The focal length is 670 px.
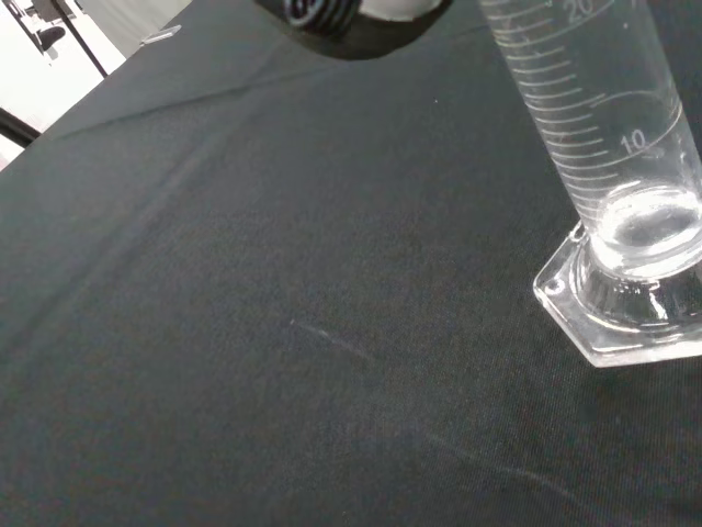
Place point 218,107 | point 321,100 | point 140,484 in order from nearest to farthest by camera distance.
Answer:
point 140,484, point 321,100, point 218,107

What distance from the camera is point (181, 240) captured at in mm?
328

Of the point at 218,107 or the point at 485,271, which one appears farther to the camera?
the point at 218,107

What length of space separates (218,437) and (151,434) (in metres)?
0.030

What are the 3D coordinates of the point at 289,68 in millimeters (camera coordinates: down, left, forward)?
(-131, 43, 447)

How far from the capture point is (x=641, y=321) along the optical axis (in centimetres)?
17.5

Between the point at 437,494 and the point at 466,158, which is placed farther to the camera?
the point at 466,158

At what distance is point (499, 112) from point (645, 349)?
5.92 inches

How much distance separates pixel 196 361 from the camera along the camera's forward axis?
9.90 inches

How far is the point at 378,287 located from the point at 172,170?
208 millimetres

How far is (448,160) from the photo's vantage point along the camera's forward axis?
28.2 cm

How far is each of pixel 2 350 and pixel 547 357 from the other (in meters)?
0.259

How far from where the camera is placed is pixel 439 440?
181mm

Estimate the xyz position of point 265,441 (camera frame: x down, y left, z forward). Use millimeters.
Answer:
(55, 27, 207)

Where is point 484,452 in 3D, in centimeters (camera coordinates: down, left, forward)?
(4.8, -3.3, 17.2)

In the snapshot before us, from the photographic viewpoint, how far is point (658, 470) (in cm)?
15.1

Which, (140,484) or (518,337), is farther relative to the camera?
(140,484)

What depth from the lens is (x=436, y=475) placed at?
0.568ft

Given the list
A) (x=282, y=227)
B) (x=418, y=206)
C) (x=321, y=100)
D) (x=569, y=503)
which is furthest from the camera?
(x=321, y=100)

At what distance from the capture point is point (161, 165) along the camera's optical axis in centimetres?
41.4

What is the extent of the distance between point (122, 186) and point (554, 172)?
27.4 centimetres

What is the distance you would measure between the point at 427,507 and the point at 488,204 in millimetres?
119

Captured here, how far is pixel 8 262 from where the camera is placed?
15.69 inches
